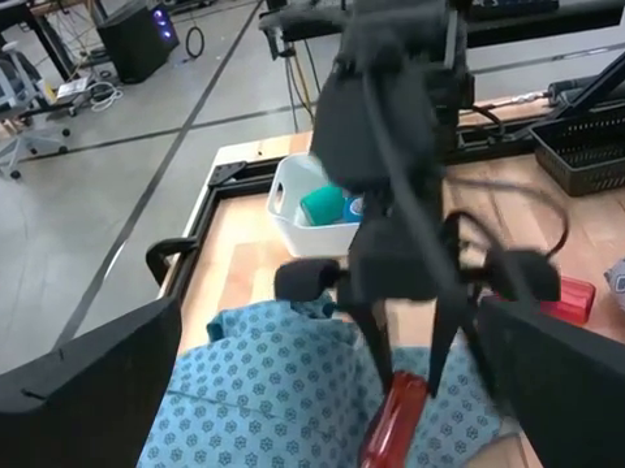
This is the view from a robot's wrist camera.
Input: How far does the teal roll at column 322, row 206 sit from point column 569, row 52? Use a full sentence.
Output: The direct distance between point column 569, row 52 and the teal roll at column 322, row 206 works out to 2.78 metres.
Input: what is distance between point column 0, row 380 and point column 48, row 29
Use a full sentence.
Output: Taking depth into account, point column 0, row 380 and point column 48, row 29 are 4.66 metres apart.
Input: I want to know how far point column 67, row 225 is from the camera. Use a full sentence.
Output: The estimated depth of point column 67, row 225 from the camera is 2.43 metres.
Input: What's the distance from my viewpoint to point column 0, row 380? Use a full sentence.
Output: Seen from the camera, point column 0, row 380 lies at a depth of 0.06 metres.
Input: The teal roll at column 322, row 206 and point column 569, row 52: which is further from the camera? Use a full sentence.
Output: Of the two, the teal roll at column 322, row 206 and point column 569, row 52, the farther is point column 569, row 52.
Input: Which sits further from the lens, point column 48, row 29 or point column 486, row 217? Use a full sentence.
Output: Of point column 486, row 217 and point column 48, row 29, the camera is farther from point column 48, row 29.
Input: Measure the straight-line distance from point column 116, row 135 to point column 67, row 225. Use a full sentence.
Output: The segment joining point column 116, row 135 and point column 67, row 225 has a length of 1.09 metres.
